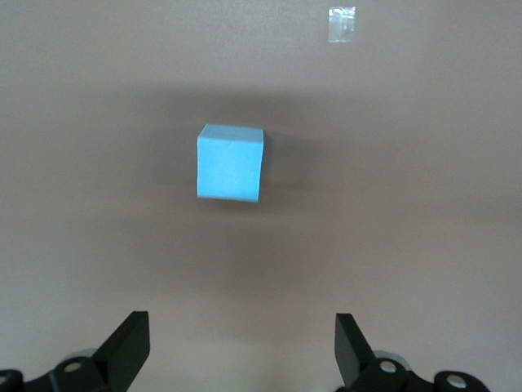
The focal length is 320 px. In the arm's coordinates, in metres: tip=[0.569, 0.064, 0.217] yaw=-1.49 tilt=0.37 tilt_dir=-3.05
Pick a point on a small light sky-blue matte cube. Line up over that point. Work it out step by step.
Small light sky-blue matte cube: pixel (229, 150)
Spot straight below the gripper: (251, 184)
Error right in the picture ≈ -0.020 m
Error up in the picture ≈ 0.035 m
Picture right, in the arm's axes = (cos(yaw), sin(yaw)) = (cos(-1.49), sin(-1.49)) = (0.081, -0.997)
Picture up, in the arm's axes = (-sin(yaw), cos(yaw)) = (0.997, 0.081)
Move = error right × picture right + error up × picture up = -0.020 × (0.081, -0.997) + 0.035 × (0.997, 0.081) = (0.033, 0.023) m
New position = tip + move = (0.569, 0.064) + (0.033, 0.023) = (0.602, 0.087) m
Length of the move = √(0.033² + 0.023²) = 0.040 m
Already lined up (within 0.02 m)? 0.040 ≥ 0.02, so no
